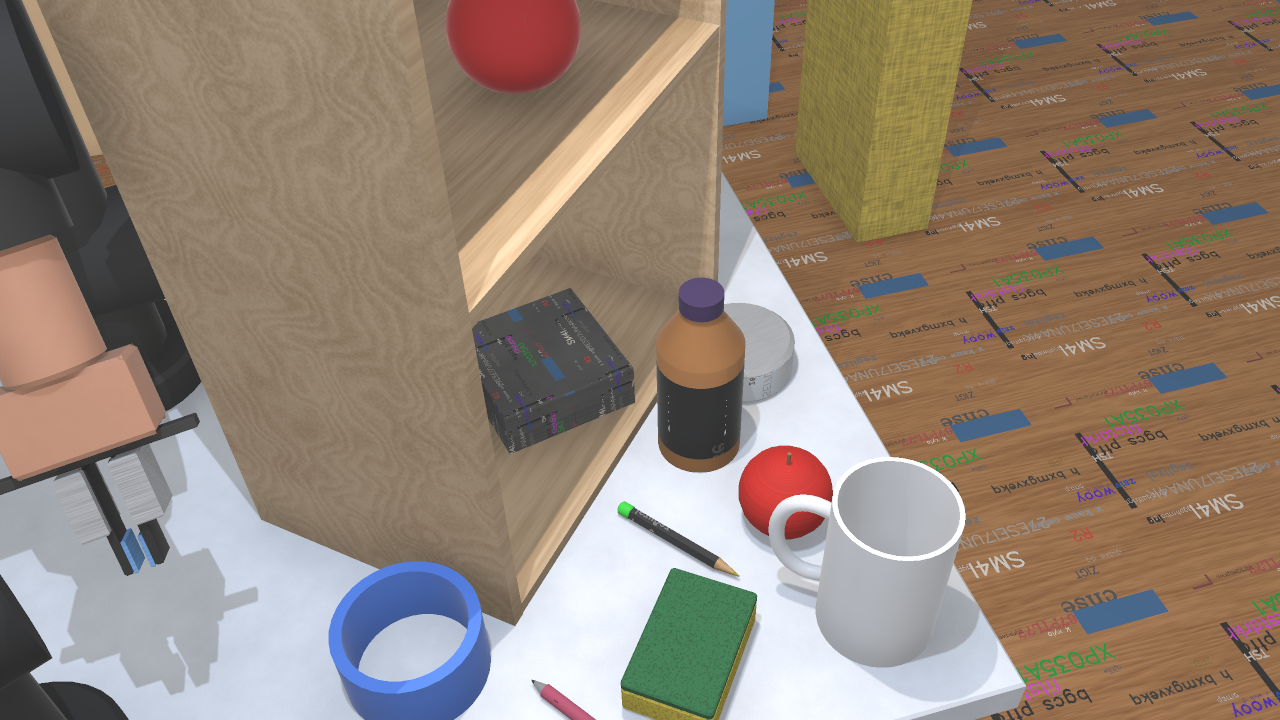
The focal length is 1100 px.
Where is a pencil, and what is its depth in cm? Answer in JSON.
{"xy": [674, 538], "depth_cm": 74.6}
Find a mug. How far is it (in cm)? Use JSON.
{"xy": [867, 582], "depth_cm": 62.8}
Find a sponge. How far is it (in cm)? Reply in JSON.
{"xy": [689, 649], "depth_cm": 66.2}
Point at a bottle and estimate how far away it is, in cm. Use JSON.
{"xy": [700, 380], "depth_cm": 73.2}
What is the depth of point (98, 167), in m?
2.28
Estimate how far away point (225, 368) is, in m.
0.66
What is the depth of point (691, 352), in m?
0.73
